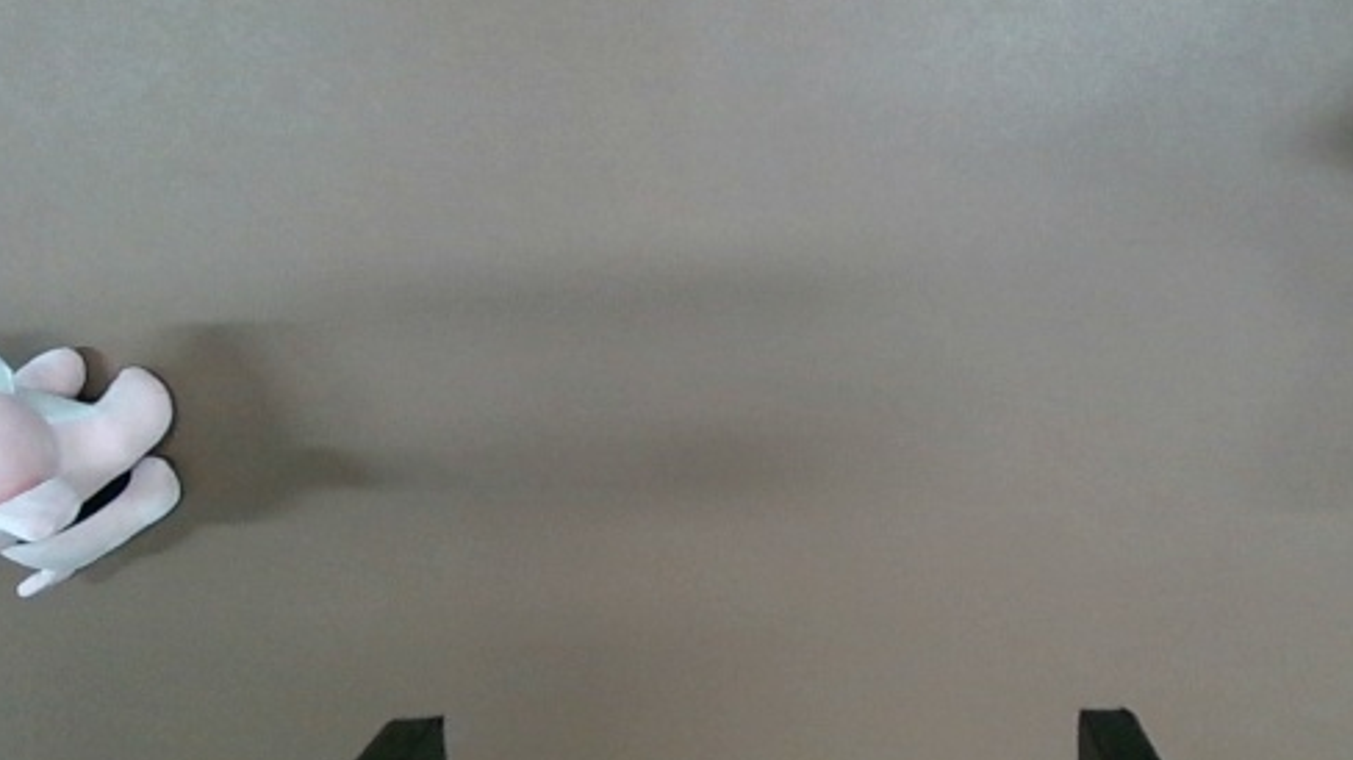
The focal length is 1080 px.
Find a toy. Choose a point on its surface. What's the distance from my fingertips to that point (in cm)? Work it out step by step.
Where the fingertips would meet: at (765, 730), depth ≈ 16.4 cm
Toy: at (31, 447), depth ≈ 51.4 cm
Ahead = object depth - fingertip depth = 51.4 - 16.4 = 35.0 cm
Right of the fingertips ≈ -37.8 cm
Down from the fingertips ≈ -0.7 cm
Straight-line distance = sqrt(ahead^2 + right^2 + down^2) = sqrt(35.0^2 + (-37.8)^2 + (-0.7)^2) = 51.5 cm
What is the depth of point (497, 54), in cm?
57.9
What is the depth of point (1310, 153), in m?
0.565
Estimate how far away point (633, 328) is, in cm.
60.6
